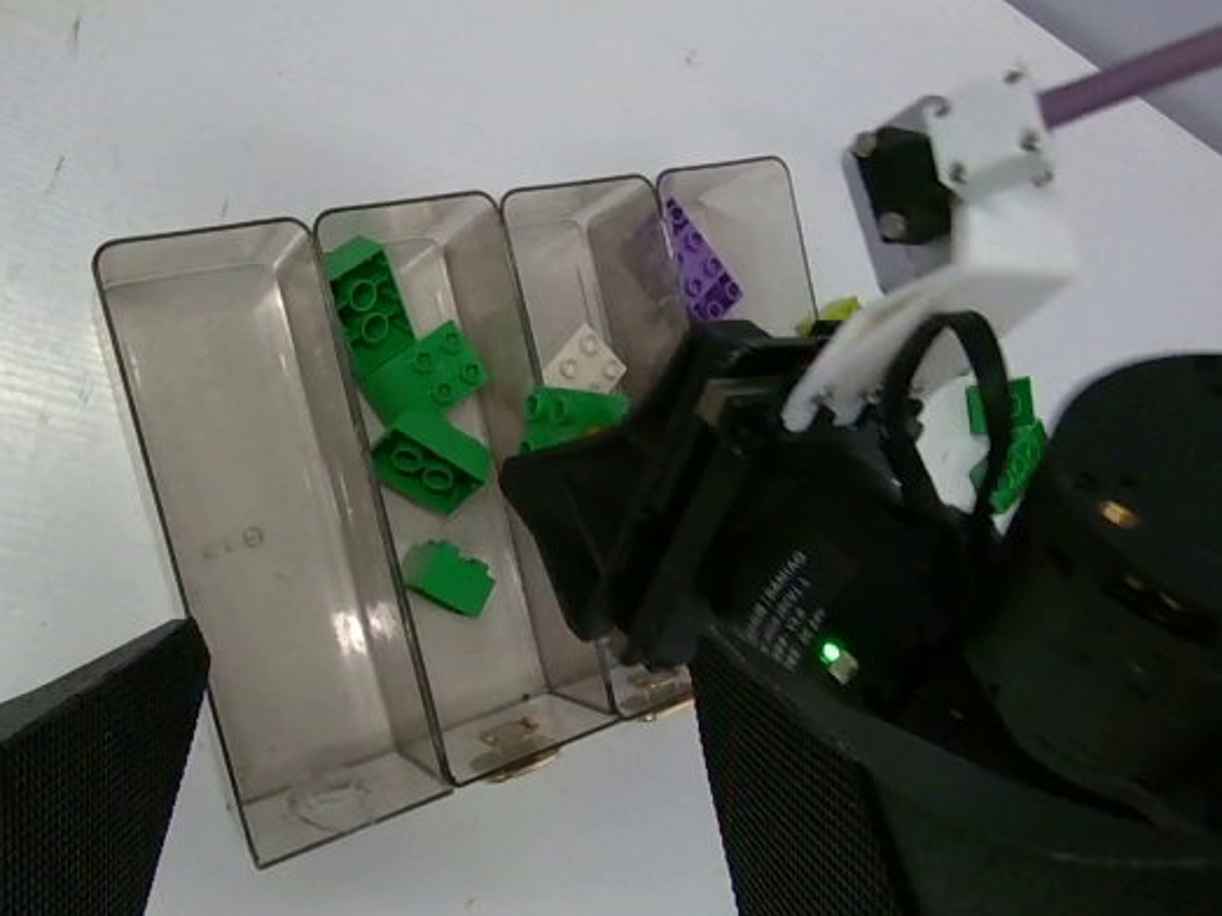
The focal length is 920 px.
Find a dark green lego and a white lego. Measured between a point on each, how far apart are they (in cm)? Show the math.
Dark green lego: pixel (428, 461), depth ≈ 39.4 cm
White lego: pixel (585, 363), depth ≈ 42.9 cm
Offset in the image plane ≈ 8.6 cm
Depth offset = 42.9 − 39.4 = 3.5 cm
Straight-line distance = √(offset in the image plane² + depth offset²) = √(8.6² + 3.5²) = 9.3 cm
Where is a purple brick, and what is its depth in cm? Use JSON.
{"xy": [709, 290], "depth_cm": 45.8}
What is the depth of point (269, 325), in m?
0.388
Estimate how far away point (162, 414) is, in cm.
37.1
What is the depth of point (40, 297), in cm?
35.3
